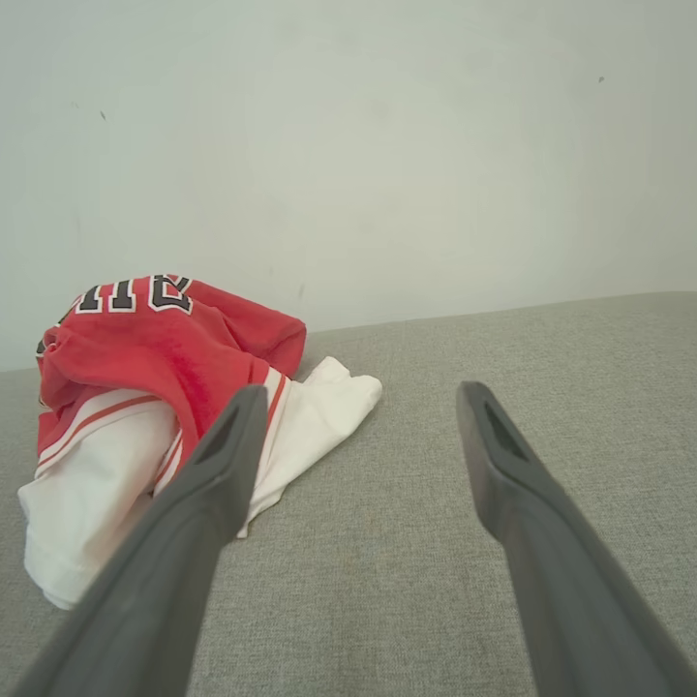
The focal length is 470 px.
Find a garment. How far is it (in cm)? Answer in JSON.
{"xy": [161, 342], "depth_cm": 25.5}
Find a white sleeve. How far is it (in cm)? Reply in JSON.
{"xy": [88, 495], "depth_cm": 23.8}
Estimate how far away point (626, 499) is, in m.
0.24
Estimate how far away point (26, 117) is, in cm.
56.1
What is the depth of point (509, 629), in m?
0.19
